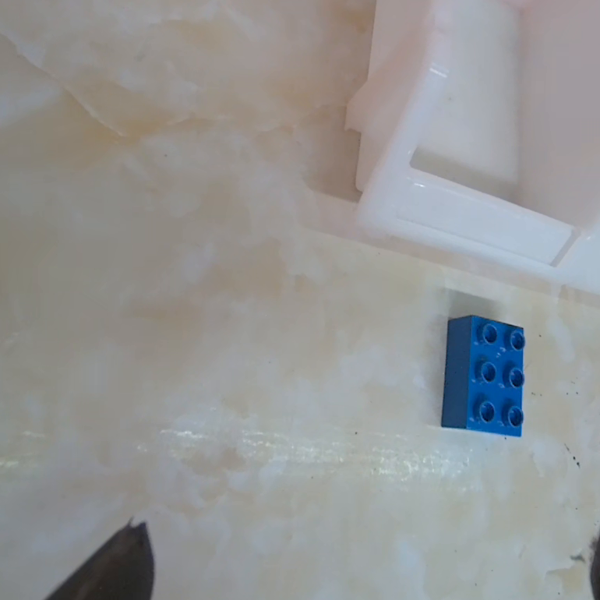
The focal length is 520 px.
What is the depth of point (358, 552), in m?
0.214
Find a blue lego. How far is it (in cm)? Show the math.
Pixel: (483, 347)
Opposite edges: (445, 373), (523, 378)
Span in the image = √((523 − 445)² + (378 − 373)²) = 78 px
Real span ≈ 3.7 cm
Distance = focal length × real span / span in the image = 520 × 3.7 / 78 = 24.7 cm
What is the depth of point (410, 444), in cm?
23.5
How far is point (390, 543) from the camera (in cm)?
22.1
